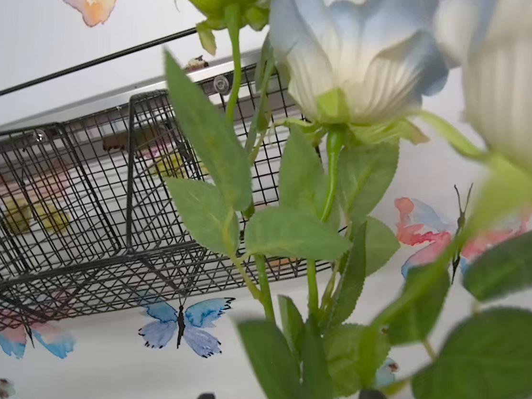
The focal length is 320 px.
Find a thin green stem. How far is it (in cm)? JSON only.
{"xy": [258, 257], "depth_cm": 15.5}
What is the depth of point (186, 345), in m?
0.422
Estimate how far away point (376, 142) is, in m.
0.144
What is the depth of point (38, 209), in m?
0.368
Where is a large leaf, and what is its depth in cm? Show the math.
Position in the image: (210, 219)
Opposite edges: (187, 179), (231, 256)
Size in pixels = √((231 − 187)² + (256 − 179)²) = 89 px
Actual size ≈ 4.1 cm
Depth = focal length × actual size ÷ size in pixels = 320 × 4.1 ÷ 89 = 14.7 cm
